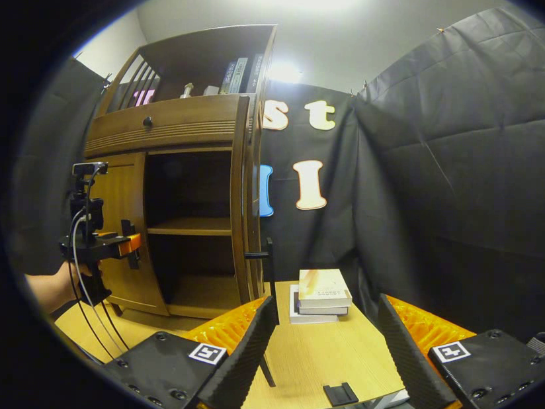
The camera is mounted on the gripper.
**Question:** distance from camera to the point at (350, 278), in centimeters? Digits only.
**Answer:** 117.3

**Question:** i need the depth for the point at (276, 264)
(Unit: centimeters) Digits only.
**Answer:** 120.5

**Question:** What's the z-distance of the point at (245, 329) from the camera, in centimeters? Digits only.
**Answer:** 10.0

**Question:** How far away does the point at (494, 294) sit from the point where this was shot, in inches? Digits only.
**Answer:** 10.9

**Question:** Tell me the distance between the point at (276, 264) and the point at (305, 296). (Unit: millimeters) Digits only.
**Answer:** 598

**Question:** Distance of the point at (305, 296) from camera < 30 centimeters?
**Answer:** nope

